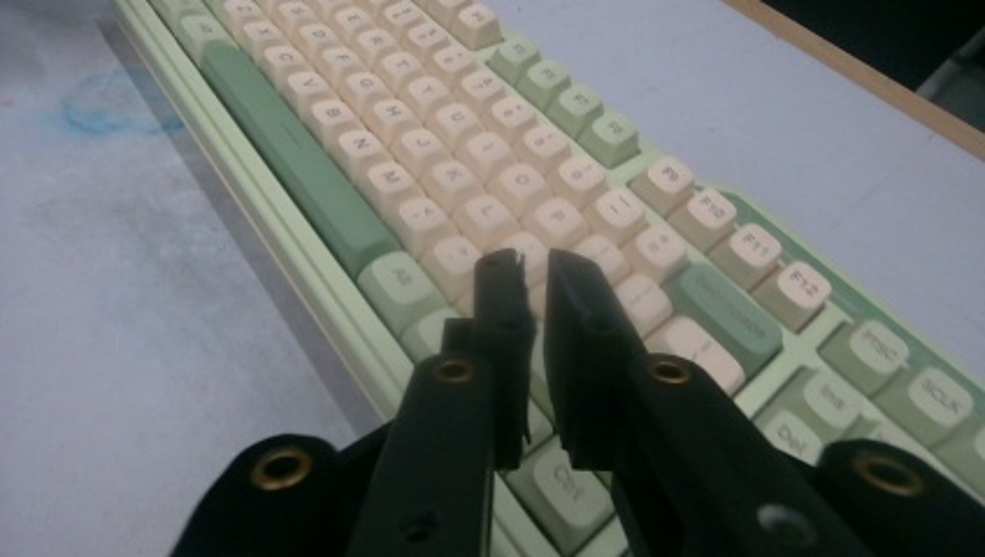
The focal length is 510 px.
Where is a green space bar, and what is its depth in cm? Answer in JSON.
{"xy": [354, 233], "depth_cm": 15.2}
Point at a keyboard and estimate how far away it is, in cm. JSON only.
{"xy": [412, 145], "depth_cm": 17.7}
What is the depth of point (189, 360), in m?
0.15
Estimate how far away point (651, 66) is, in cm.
30.3
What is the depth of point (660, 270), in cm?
16.0
